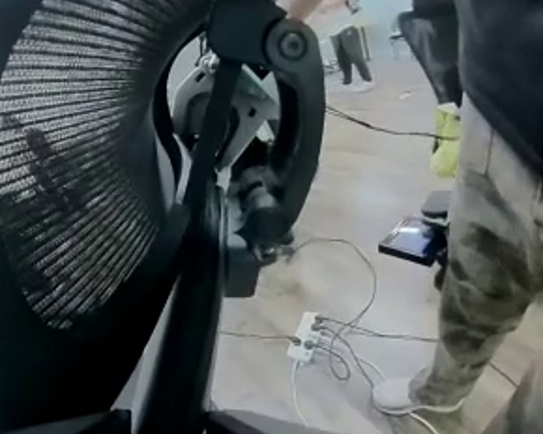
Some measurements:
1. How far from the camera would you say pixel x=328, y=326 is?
44.6 in.
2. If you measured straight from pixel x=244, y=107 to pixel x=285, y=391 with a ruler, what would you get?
roughly 37.9 in
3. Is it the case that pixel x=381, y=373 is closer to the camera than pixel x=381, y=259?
yes
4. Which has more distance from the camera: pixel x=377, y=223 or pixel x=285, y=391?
Pixel x=377, y=223 is deeper.
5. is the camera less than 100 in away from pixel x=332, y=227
yes
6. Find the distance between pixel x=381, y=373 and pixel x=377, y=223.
About 33.0 in apart.
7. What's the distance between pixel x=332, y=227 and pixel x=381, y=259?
About 14.1 in apart.
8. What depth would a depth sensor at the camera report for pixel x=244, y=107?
Estimated at 12.5 in.
